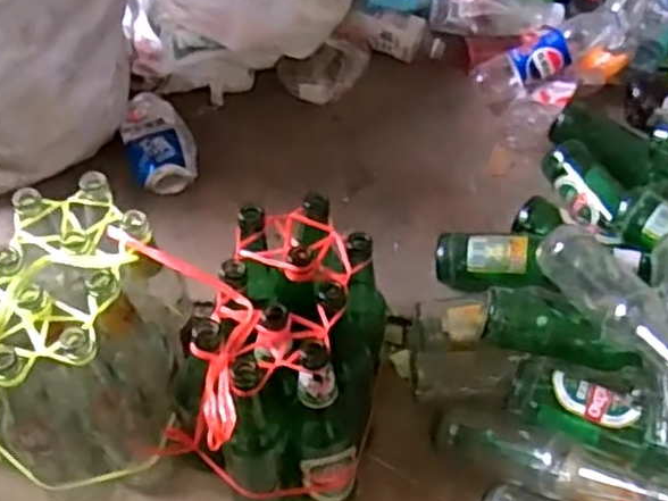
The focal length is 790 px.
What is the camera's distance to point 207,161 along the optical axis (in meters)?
1.092

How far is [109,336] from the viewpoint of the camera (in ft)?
2.481

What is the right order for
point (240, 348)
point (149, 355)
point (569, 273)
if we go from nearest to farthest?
point (240, 348) → point (149, 355) → point (569, 273)

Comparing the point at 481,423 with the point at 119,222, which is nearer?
the point at 119,222

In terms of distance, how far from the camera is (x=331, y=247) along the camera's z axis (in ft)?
2.522

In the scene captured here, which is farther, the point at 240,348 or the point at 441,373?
the point at 441,373

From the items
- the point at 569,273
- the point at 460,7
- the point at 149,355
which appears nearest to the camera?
the point at 149,355

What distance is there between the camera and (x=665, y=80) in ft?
3.769

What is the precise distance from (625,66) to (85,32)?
29.76 inches

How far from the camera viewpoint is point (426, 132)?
1.155 metres

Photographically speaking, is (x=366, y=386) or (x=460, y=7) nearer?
(x=366, y=386)

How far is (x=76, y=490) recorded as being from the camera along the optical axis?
824 millimetres

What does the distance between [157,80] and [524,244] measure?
56.3 centimetres

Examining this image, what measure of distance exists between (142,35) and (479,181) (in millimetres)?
519

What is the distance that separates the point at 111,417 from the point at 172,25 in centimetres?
54.3

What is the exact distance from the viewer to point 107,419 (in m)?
0.756

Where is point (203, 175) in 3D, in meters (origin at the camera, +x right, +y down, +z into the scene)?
(-0.179, -0.100, 1.085)

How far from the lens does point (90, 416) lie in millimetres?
748

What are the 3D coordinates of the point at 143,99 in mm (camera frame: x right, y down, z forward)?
(-266, -207, 1112)

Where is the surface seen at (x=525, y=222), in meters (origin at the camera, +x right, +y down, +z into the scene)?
(0.248, -0.034, 1.037)

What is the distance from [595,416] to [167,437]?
447 millimetres

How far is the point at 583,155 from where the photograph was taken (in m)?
1.081

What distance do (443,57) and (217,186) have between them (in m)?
0.405
